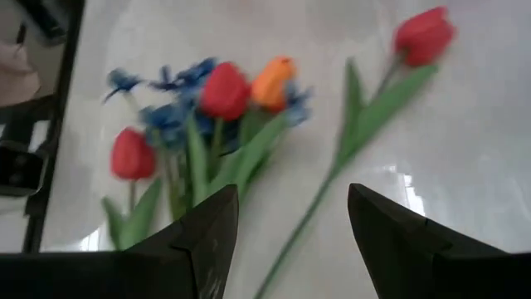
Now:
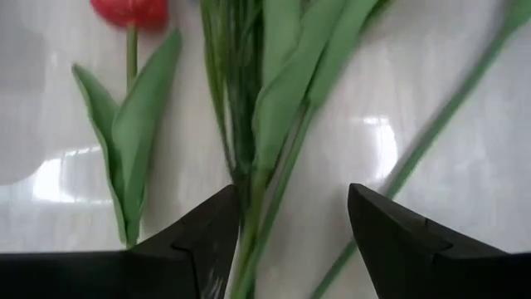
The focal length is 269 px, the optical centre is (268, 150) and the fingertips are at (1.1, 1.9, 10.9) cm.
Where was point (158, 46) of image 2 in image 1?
[149, 184]
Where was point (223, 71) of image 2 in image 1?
[180, 200]
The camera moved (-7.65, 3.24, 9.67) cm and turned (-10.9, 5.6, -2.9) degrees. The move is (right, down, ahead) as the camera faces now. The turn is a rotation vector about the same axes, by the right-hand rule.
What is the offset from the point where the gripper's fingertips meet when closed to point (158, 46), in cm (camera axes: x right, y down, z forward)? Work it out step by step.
Match in image 1: (149, 184)
Lens distortion: small
With the camera's turn undone = (149, 184) rotated by (10.9, -5.6, 2.9) degrees = (116, 126)
Disparity in y = 126 - 46 = 80 px
Pixels from centre = 126 - 150 = -24 px
Depth = (focal length * move down - pixels from centre * move ahead) / disparity = (269 * 3.24 - (-24) * 9.67) / 80 = (871.56 - (-232.08)) / 80 = 1103.64 / 80 = 13.8 cm
Right of the camera = (x - centre x) * depth / focal length = (158 - 268) * 13.8 / 269 = -5.6 cm
Down from the camera = (y - centre y) * depth / focal length = (46 - 150) * 13.8 / 269 = -5.3 cm
From the fingertips = (right, down, depth) - fingertips = (-5.6, -5.3, 13.8) - (1.1, 1.9, 10.9) = (-6.7, -7.2, 2.9) cm
If I closed now, would that point be between the fingertips? no
